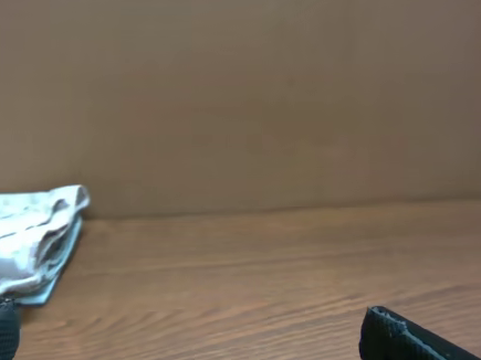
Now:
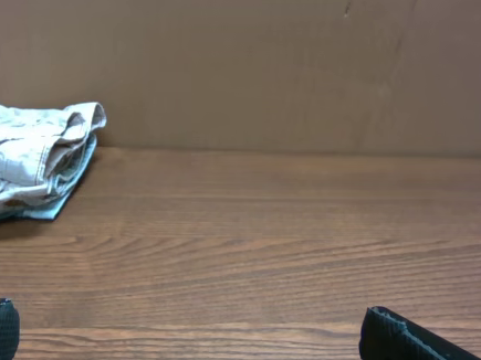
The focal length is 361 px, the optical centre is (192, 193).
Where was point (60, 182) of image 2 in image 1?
[49, 267]
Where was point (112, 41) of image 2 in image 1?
[90, 128]
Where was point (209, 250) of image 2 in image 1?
[190, 321]
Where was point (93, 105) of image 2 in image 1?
[76, 188]
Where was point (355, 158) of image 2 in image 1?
[322, 210]
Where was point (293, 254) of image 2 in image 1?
[267, 318]
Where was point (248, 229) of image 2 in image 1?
[225, 295]
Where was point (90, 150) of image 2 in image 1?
[75, 229]
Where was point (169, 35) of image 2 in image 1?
[142, 120]
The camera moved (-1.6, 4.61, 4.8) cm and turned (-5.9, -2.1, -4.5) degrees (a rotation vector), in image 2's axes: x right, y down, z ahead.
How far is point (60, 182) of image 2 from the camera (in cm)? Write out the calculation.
In image 1: (49, 267)
Lens distortion: small
With the camera's turn undone = (49, 267) rotated by (5.9, 2.1, 4.5) degrees = (62, 218)
Shift in y = 218 - 182 = 36 px
Pixels from centre = 218 - 193 = 25 px
Depth = (focal length * move down - pixels from centre * move ahead) / shift = (361 * 4.61 - 25 * 4.8) / 36 = (1664.21 - 120) / 36 = 1544.21 / 36 = 42.9 cm
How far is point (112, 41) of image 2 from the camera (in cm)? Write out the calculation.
In image 1: (90, 128)
Lens distortion: small
With the camera's turn undone = (90, 128) rotated by (5.9, 2.1, 4.5) degrees = (109, 82)
Shift in y = 82 - 41 = 41 px
Pixels from centre = 82 - 193 = -111 px
Depth = (focal length * move down - pixels from centre * move ahead) / shift = (361 * 4.61 - (-111) * 4.8) / 41 = (1664.21 - (-532.8)) / 41 = 2197.01 / 41 = 53.6 cm
